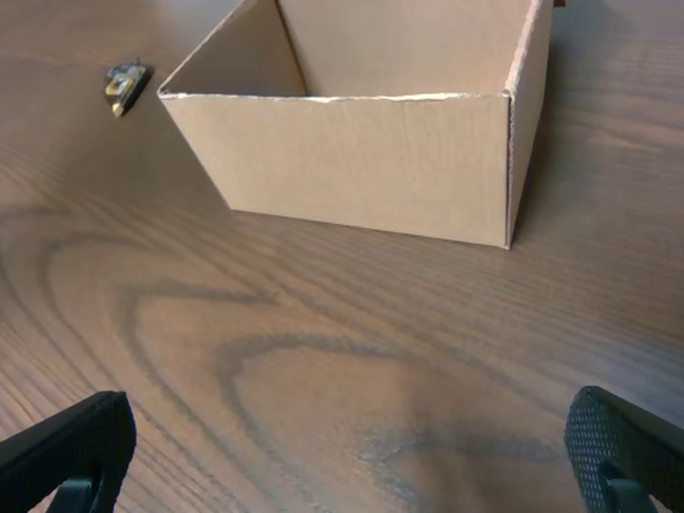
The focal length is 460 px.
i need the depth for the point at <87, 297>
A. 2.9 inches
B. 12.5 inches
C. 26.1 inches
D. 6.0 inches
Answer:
B
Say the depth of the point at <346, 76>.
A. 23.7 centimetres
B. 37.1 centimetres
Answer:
B
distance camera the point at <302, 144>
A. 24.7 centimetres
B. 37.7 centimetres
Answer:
A
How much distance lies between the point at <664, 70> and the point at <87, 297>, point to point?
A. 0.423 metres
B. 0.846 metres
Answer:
A
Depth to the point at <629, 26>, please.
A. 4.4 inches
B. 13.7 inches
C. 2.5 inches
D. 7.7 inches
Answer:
B
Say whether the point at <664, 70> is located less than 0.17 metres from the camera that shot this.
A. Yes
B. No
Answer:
B
